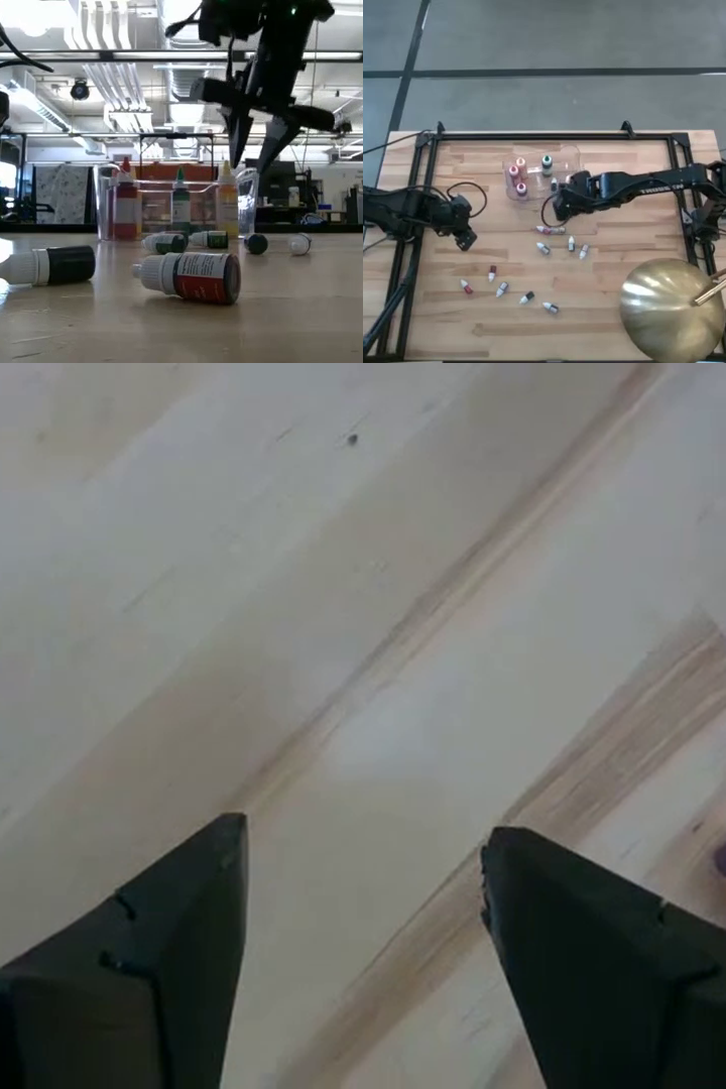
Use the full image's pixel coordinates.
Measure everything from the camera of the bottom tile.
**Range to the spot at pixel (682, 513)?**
189 mm

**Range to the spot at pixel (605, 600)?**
184 mm

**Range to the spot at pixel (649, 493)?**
186 mm

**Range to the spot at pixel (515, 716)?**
177 mm

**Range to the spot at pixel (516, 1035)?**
181 mm

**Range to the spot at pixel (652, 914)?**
75 mm

